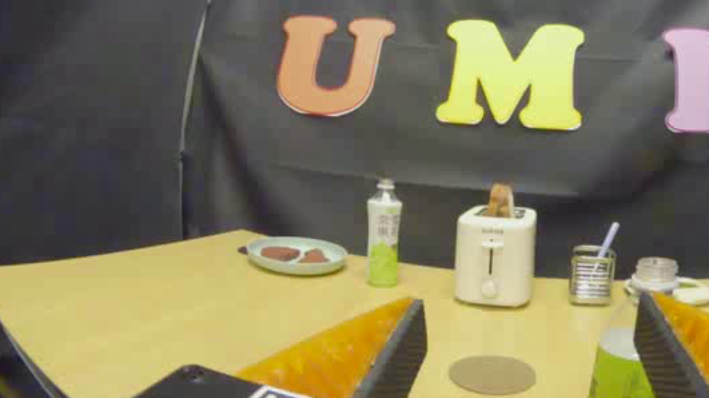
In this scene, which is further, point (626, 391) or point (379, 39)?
point (379, 39)

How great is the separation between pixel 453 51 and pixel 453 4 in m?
0.148

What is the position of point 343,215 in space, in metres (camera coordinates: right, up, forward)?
(-0.027, -0.045, 1.032)

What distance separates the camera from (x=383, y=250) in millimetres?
723

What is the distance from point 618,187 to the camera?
0.787m

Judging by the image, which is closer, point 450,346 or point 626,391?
point 626,391

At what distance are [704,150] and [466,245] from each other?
0.604m

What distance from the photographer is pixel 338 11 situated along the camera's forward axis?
1.053 meters

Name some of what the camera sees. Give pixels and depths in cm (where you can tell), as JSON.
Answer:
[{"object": "white toaster", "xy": [496, 258], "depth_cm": 61.2}, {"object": "small clear glass cup", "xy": [589, 283]}, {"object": "round brown coaster", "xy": [492, 375], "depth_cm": 41.3}, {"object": "wooden table", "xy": [123, 318]}, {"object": "plate", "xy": [294, 254], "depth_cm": 84.8}]

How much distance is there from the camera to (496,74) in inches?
35.44

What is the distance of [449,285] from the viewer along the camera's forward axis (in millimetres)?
756

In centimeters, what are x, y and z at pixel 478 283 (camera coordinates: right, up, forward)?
(17.8, -15.0, 62.7)

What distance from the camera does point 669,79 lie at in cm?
72.1

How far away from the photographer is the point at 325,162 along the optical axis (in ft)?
3.442

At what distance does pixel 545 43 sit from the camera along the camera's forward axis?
853 millimetres

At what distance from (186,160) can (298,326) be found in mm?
839

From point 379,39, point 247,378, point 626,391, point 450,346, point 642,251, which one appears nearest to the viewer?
point 247,378

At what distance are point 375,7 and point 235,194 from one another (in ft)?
2.212
